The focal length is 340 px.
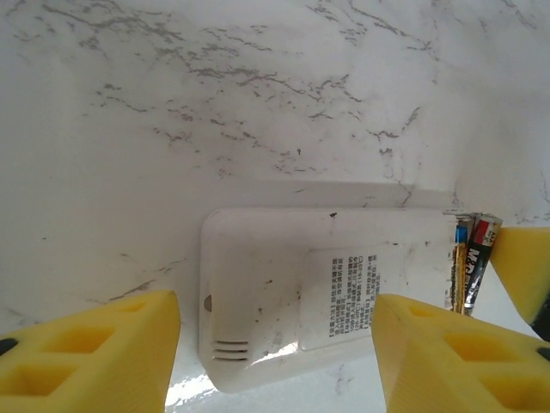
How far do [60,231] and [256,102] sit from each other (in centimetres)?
6.7

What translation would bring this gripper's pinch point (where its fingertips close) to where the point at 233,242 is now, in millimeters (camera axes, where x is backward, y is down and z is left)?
(0, -19, 12)

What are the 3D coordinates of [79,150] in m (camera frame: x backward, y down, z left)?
(-0.087, -0.014, 0.051)

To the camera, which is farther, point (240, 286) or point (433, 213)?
point (433, 213)

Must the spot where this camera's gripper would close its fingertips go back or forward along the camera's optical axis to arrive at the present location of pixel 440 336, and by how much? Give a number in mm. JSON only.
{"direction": "back", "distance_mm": 27}

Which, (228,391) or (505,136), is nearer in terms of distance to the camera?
(228,391)

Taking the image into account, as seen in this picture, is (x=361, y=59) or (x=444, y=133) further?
(x=444, y=133)

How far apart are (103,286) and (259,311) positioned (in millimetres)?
44

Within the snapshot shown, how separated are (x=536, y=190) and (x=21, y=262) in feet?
0.789

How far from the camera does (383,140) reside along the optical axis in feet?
0.442

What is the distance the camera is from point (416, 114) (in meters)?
0.142

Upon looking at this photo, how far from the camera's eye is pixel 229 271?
3.71 inches

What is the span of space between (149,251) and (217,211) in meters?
0.023

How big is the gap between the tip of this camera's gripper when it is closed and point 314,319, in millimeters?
15

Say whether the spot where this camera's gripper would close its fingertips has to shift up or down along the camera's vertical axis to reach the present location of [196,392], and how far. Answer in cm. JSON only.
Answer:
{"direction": "down", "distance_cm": 3.0}

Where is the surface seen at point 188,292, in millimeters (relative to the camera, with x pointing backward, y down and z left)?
(-103, 27, 26)

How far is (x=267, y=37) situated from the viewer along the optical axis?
109 millimetres

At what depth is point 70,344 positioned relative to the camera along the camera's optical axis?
7.0cm

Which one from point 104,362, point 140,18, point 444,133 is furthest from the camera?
point 444,133

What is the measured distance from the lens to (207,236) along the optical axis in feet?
0.329

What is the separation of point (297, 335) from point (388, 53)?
4.37 inches

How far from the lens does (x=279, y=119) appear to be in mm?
113

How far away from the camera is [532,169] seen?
0.187 meters

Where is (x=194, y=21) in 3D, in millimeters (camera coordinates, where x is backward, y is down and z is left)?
(-98, -54, 23)

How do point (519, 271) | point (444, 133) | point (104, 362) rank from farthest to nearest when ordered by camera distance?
point (444, 133) → point (519, 271) → point (104, 362)

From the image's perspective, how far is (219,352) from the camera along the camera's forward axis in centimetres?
9.6
